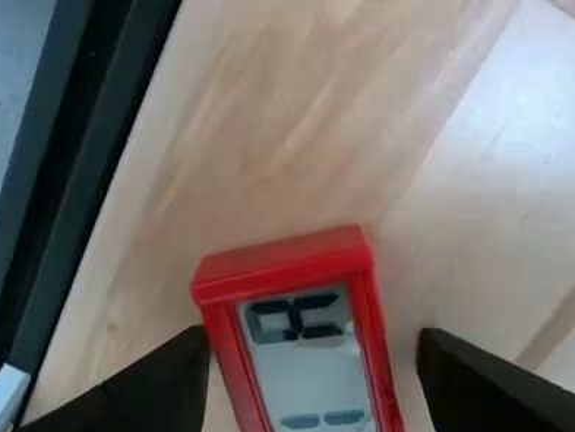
(1) From fingertips to the red timer at (306, 372), what's the distance? Measure in mm. No need to be exact. Leave out the unit.
Solution: 20
